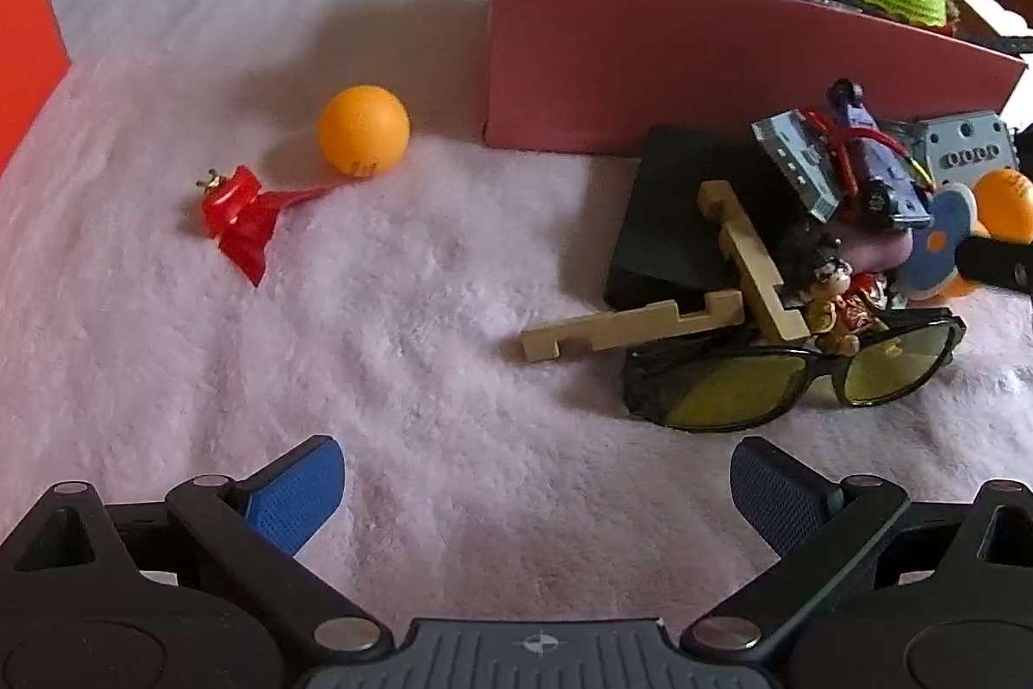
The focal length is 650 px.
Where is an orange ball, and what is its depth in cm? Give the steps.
Pixel: (364, 125)
Edges: (364, 85), (364, 178)
Size in pixels = 178 - 85 = 93 px
True size ≈ 3.9 cm
Depth = focal length · true size / size in pixels = 650 · 3.9 / 93 = 27.3 cm
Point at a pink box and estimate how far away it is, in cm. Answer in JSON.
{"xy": [594, 59], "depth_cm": 25.8}
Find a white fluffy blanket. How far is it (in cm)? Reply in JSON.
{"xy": [96, 343], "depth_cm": 20.6}
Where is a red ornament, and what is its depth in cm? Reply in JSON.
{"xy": [240, 215], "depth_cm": 24.4}
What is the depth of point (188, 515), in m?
0.080
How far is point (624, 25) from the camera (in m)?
0.246
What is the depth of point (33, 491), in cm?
16.5
